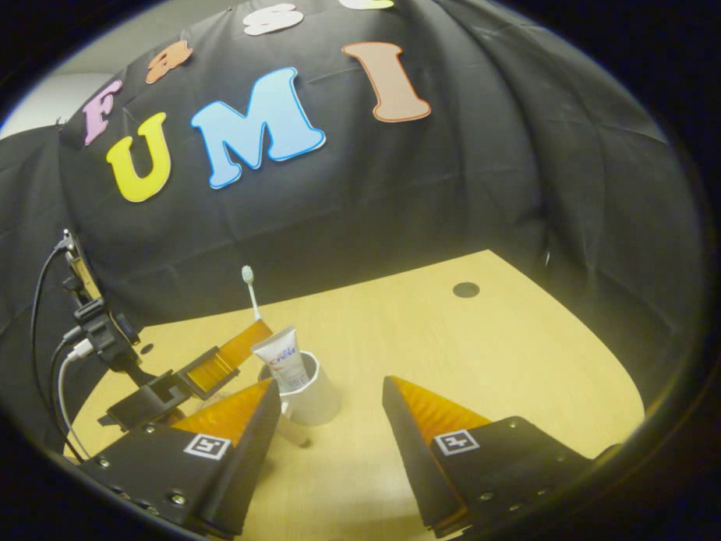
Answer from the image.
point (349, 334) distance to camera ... 16.6 in
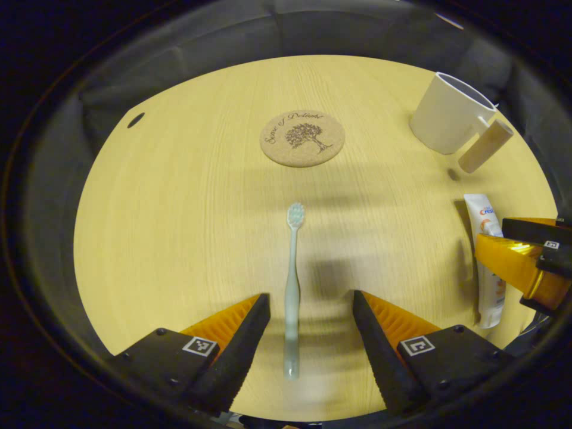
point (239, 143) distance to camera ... 8.9 in
